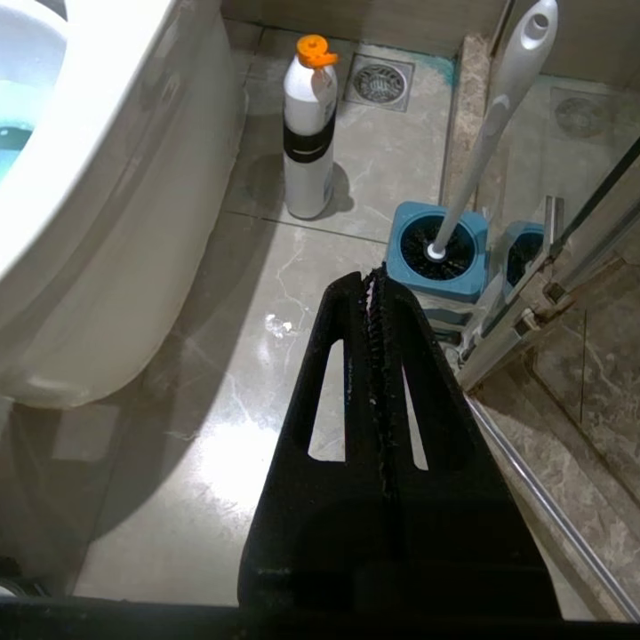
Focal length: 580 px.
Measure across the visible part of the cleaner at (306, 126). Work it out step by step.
Physical size ≈ 5.7 cm
Edges: (283, 126), (333, 127)
Size in the image = √((333 − 283)² + (127 − 126)²) = 50 px
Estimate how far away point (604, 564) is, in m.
0.60
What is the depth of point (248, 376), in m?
0.73
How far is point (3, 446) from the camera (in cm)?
68.8
